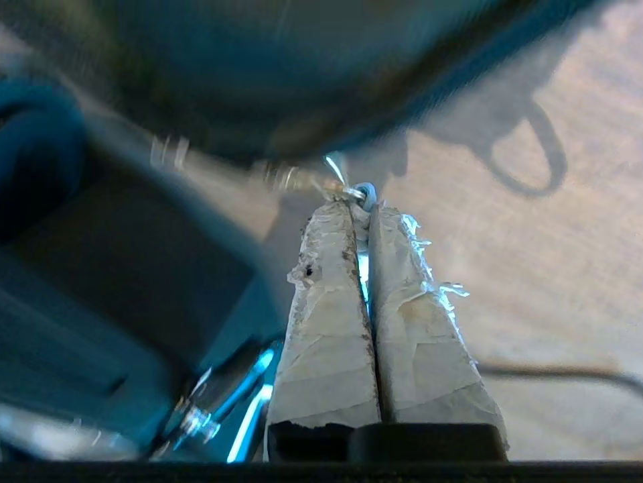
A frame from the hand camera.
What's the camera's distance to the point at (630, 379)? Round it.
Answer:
43 centimetres
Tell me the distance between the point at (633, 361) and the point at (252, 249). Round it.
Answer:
39 centimetres
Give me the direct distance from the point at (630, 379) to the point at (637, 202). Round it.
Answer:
24 centimetres
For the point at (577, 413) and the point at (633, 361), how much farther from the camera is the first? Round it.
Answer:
11 centimetres
